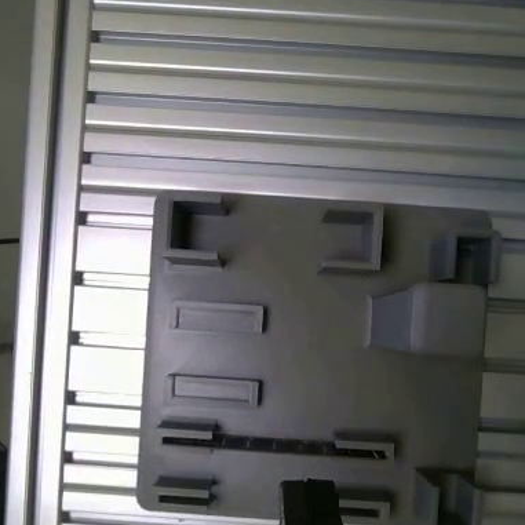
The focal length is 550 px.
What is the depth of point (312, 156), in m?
0.35
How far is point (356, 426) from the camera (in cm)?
34.8
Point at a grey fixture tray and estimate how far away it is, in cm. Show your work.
Location: (269, 389)
Edges: (147, 349), (482, 372)
Span in the image = √((482 − 147)² + (372 − 349)²) = 336 px
True span ≈ 21.5 cm
Depth = focal length × true span / span in the image = 550 × 21.5 / 336 = 35.2 cm
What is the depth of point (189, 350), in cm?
34.8
